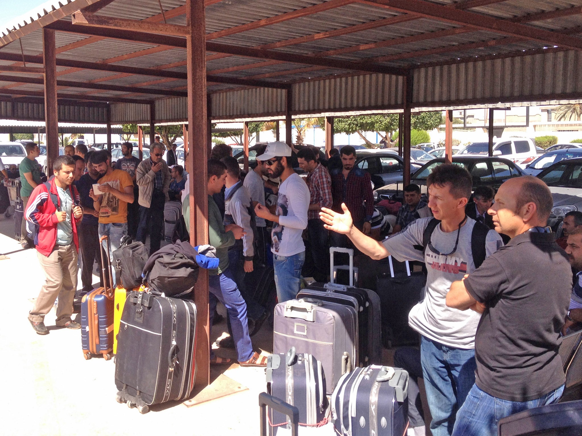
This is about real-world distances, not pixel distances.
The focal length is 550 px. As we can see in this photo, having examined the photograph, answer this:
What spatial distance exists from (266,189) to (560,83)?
5.17m

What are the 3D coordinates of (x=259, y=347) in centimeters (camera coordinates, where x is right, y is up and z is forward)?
(-32, -133, 562)

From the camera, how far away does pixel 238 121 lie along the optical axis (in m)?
17.0

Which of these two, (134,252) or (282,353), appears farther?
(134,252)

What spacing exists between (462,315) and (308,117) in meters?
12.0

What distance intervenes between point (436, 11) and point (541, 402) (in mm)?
4459

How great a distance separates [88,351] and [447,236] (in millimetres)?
3738

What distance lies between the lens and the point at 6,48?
29.9 ft

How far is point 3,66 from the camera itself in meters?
8.41

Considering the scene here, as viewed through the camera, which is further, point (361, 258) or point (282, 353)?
point (361, 258)

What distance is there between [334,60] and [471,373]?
7.79 meters

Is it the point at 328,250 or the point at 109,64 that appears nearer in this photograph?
the point at 328,250

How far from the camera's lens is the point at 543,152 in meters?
24.3

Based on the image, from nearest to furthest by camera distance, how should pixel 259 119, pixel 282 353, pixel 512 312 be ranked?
1. pixel 512 312
2. pixel 282 353
3. pixel 259 119

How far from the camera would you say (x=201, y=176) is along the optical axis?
15.0 feet

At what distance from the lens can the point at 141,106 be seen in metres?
21.5

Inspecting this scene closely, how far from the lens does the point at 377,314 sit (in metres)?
4.50

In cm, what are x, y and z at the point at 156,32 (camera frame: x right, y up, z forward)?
(-113, 157, 464)

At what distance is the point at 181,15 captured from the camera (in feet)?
23.7

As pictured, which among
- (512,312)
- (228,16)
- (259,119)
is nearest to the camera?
(512,312)

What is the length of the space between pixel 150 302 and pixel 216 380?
109 cm

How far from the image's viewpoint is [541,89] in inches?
364

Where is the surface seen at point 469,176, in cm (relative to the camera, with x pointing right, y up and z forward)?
(104, 25, 322)
